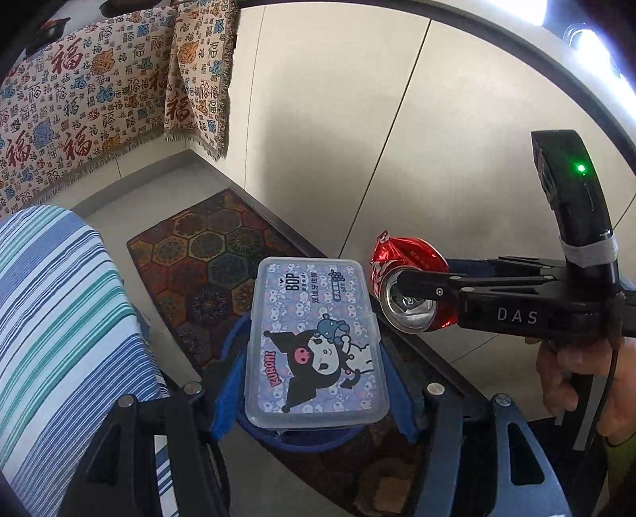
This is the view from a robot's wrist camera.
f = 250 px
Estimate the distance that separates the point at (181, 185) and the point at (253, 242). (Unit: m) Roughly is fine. 0.49 metres
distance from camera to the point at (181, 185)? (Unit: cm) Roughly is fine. 93 centimetres or so.
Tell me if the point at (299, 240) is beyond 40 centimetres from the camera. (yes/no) yes
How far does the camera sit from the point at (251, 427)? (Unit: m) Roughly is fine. The camera is 0.29 metres from the point at (251, 427).
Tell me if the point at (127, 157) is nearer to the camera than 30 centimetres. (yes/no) no
